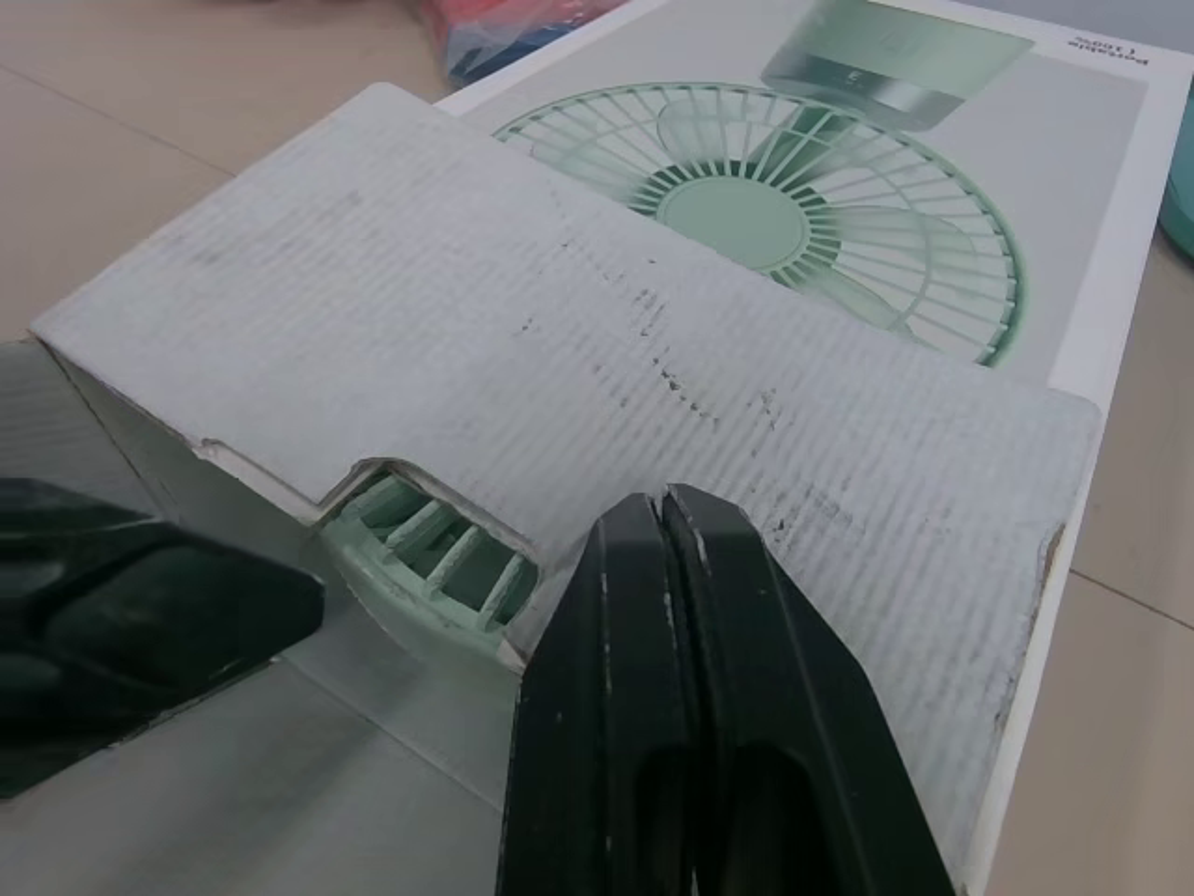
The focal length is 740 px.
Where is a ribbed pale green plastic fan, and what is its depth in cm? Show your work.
Location: (823, 200)
Edges: (585, 94), (1022, 290)
Apparent span = √((1022 − 585)² + (290 − 94)²) = 479 px
Actual span ≈ 10.5 cm
Distance = focal length × actual span / apparent span = 740 × 10.5 / 479 = 16.2 cm
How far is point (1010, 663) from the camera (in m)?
0.090
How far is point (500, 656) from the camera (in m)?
0.097
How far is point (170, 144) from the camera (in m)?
0.321
